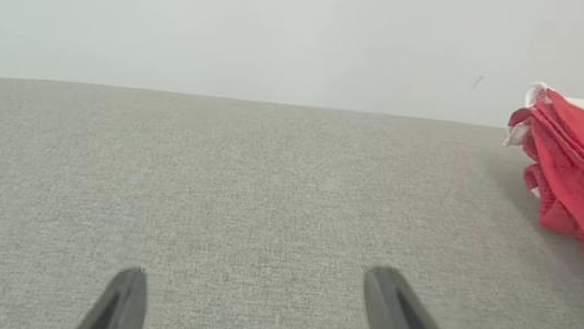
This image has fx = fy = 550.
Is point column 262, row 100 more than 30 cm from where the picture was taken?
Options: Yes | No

Yes

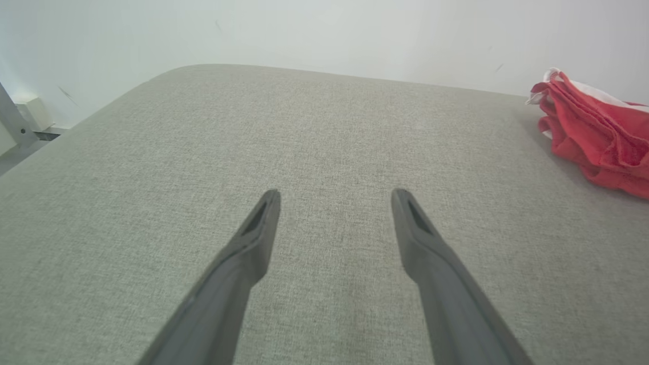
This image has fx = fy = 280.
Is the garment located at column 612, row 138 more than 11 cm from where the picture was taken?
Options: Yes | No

Yes

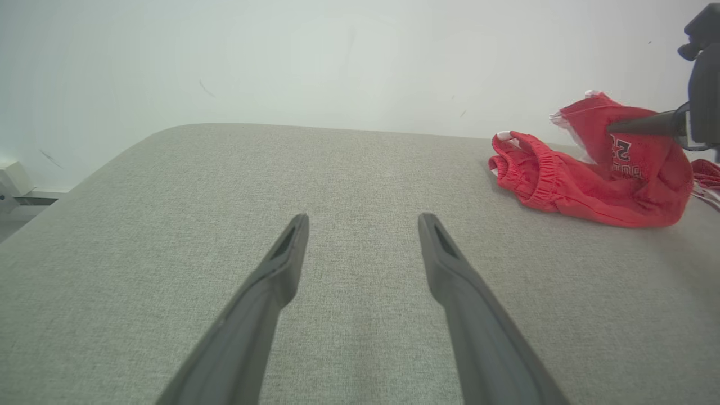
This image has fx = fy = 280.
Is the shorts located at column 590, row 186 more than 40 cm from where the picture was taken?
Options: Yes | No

No

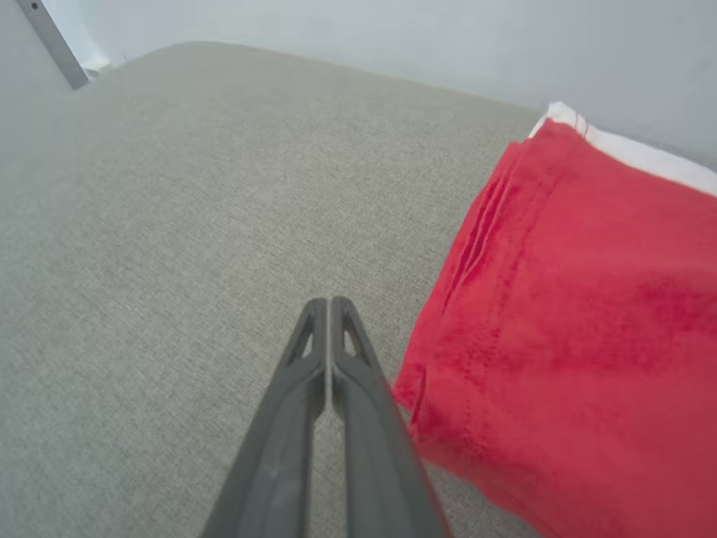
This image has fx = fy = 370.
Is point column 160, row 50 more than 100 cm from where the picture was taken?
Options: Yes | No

No

